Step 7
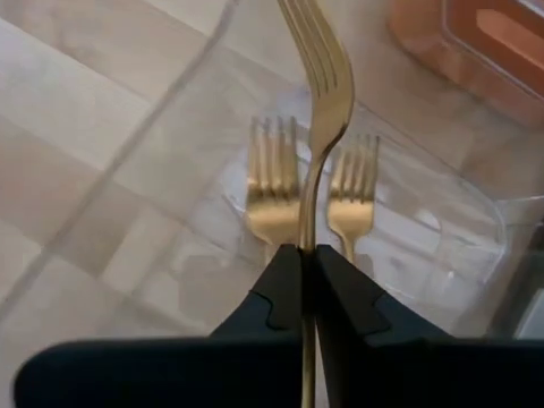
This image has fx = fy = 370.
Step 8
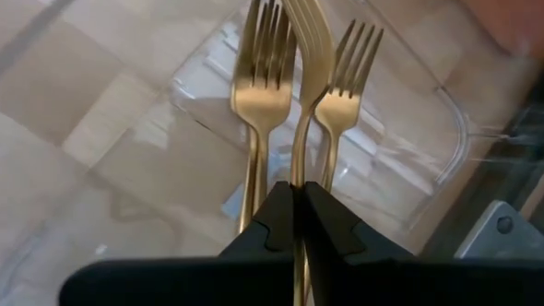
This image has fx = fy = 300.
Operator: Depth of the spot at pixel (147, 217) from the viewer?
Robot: 5.5 inches
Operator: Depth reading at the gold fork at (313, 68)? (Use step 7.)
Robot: 5.1 inches
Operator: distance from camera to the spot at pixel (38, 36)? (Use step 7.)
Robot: 7.9 inches
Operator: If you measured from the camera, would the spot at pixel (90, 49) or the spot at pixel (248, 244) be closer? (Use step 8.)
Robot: the spot at pixel (248, 244)
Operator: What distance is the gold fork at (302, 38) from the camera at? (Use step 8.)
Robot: 5.0 inches
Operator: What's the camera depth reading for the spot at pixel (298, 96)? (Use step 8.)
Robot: 5.7 inches
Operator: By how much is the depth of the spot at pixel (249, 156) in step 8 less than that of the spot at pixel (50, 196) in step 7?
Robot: 1.9 inches
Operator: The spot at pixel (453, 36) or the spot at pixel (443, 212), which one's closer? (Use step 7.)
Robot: the spot at pixel (453, 36)
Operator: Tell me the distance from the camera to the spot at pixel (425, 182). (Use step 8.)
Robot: 6.6 inches
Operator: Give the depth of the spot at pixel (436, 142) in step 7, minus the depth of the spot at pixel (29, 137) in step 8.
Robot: 2.6 inches
